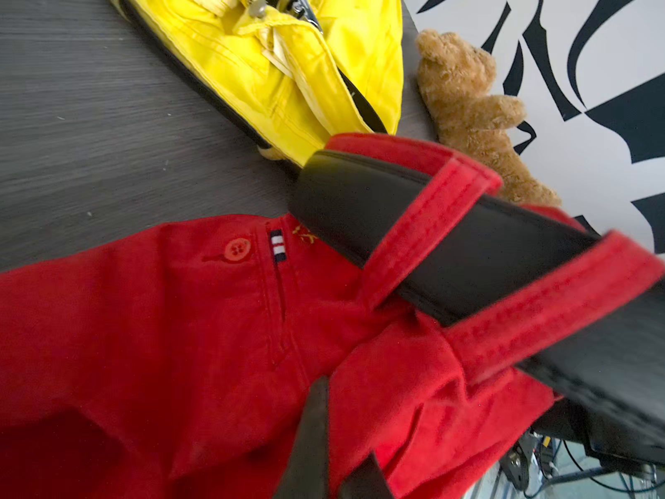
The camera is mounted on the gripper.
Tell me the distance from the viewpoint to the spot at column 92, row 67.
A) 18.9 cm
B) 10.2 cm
A)
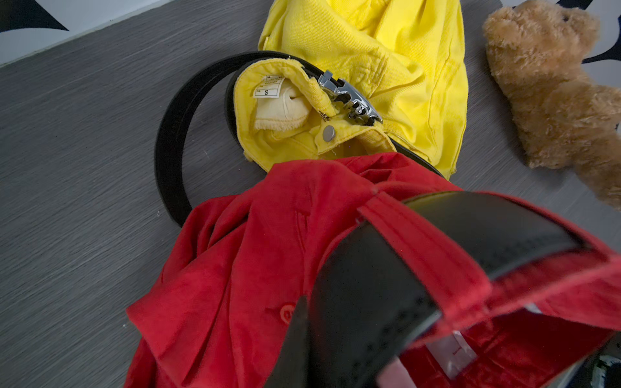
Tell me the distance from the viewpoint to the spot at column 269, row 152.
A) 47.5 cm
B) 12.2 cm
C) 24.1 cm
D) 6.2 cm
C)
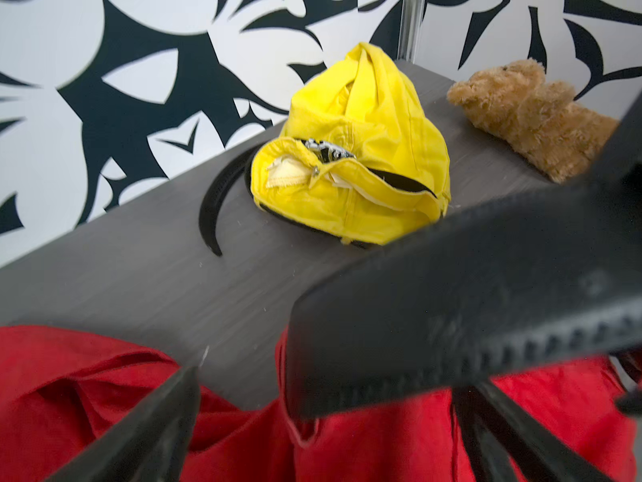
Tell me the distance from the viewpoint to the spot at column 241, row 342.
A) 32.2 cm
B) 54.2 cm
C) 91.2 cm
A)
